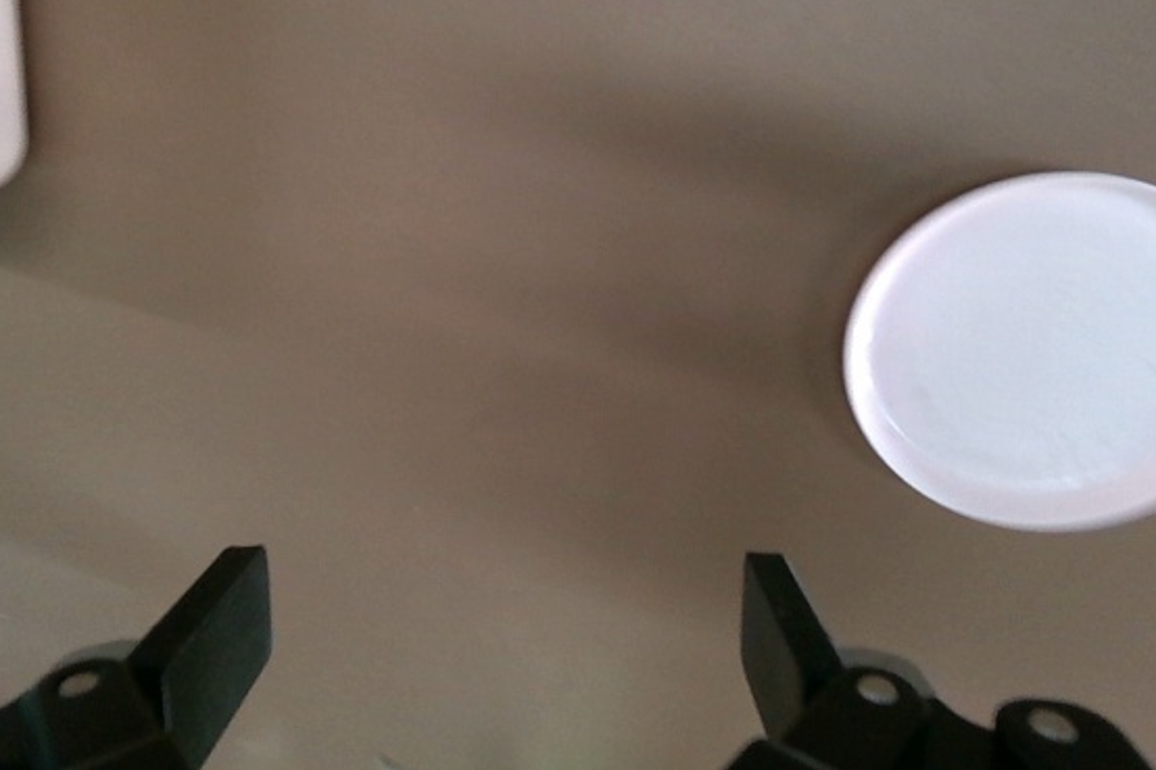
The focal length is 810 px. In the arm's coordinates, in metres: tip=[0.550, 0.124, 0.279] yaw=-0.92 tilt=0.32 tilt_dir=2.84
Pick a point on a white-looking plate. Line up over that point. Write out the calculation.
White-looking plate: at (1036, 345)
Going straight down, the gripper lands at: (682, 233)
Offset right in the picture ≈ 0.177 m
Offset up in the picture ≈ -0.047 m
Picture right, in the arm's axes = (cos(yaw), sin(yaw)) = (cos(-0.92), sin(-0.92)) = (0.606, -0.796)
Picture up, in the arm's axes = (-sin(yaw), cos(yaw)) = (0.796, 0.606)
Move = offset right × picture right + offset up × picture up = 0.177 × (0.606, -0.796) + (-0.047) × (0.796, 0.606) = (0.070, -0.169) m
New position = tip + move = (0.550, 0.124) + (0.070, -0.169) = (0.620, -0.045) m
Length of the move = √(0.070² + (-0.169)²) = 0.183 m
Lined up before the move (within 0.02 m)? 0.183 ≥ 0.02, so no
